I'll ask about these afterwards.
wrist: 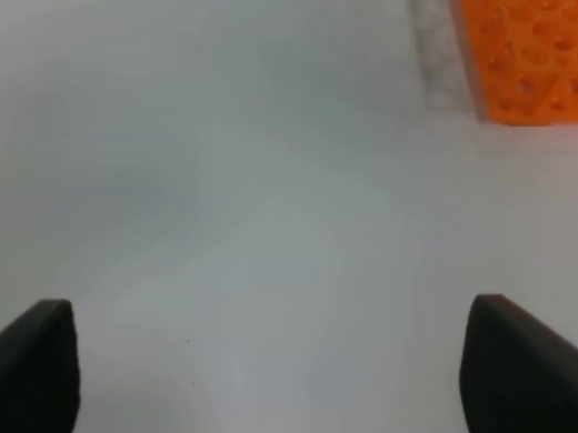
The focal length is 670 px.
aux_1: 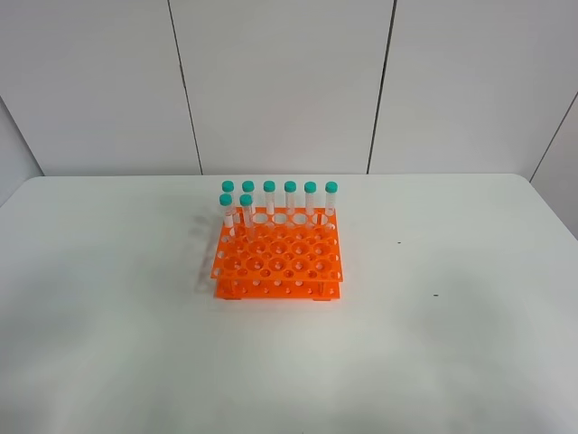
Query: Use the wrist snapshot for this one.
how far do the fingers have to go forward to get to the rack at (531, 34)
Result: 343 mm
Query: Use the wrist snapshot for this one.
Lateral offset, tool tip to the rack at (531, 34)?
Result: right: 180 mm
